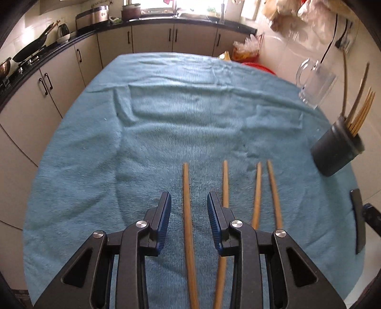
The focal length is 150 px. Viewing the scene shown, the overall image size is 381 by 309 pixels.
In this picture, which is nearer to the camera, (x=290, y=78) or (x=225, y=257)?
(x=225, y=257)

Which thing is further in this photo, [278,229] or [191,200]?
[191,200]

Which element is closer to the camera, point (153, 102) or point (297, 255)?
point (297, 255)

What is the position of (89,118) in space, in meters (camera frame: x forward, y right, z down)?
(0.188, -0.160, -0.065)

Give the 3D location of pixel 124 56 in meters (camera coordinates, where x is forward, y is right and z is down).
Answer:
(0.333, -0.197, -0.309)

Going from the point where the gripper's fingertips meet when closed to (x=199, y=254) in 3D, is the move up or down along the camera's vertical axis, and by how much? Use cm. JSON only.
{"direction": "down", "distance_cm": 5.7}

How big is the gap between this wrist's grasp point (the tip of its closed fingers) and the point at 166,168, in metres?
0.046

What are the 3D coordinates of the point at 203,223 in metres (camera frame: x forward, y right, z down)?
(0.134, 0.014, 0.065)

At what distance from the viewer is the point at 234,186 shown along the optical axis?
0.159 m

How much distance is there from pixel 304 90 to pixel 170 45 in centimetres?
117.0

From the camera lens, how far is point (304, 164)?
19.5 centimetres

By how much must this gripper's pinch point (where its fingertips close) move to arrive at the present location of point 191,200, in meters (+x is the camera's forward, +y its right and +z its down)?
(0.015, 0.002, 0.008)

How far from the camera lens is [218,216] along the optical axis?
3.33 inches

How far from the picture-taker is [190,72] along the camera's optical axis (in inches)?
11.56

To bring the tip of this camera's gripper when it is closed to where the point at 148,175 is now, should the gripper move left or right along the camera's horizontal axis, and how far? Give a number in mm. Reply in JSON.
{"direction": "left", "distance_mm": 45}

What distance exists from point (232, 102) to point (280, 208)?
19.7 centimetres

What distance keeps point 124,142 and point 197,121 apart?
106mm

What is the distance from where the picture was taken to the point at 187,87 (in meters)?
0.255

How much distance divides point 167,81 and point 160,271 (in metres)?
0.298

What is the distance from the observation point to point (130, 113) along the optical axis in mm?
200

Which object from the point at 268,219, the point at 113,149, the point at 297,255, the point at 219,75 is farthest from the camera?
the point at 219,75

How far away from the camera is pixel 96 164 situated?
15.0 cm

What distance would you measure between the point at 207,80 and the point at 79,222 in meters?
0.331

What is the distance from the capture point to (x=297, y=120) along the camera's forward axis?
0.258 m

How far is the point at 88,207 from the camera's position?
4.82 inches

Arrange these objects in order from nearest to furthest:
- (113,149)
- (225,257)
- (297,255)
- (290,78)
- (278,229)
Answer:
1. (297,255)
2. (278,229)
3. (225,257)
4. (113,149)
5. (290,78)

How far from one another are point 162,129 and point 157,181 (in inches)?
2.88
